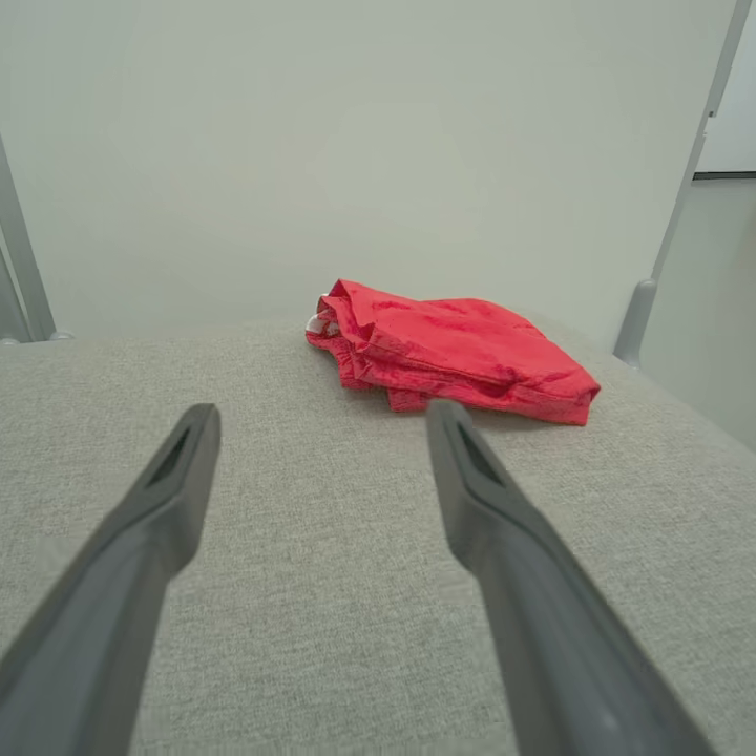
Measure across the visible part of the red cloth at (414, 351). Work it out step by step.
Actual size ≈ 19.3 cm
Edge pixels: (306, 336), (591, 377)
Size in the image = √((591 - 306)² + (377 - 336)²) = 288 px
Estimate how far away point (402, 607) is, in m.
0.21
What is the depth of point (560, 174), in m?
0.74
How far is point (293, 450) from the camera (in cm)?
29.0
